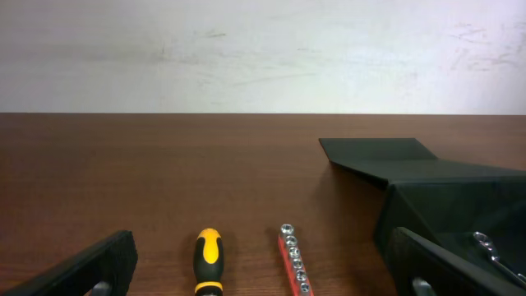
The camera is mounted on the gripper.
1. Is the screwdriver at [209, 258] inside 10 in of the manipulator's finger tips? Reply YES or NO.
YES.
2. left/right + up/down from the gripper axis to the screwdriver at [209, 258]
Left: 2.0 in, down: 5.1 in.
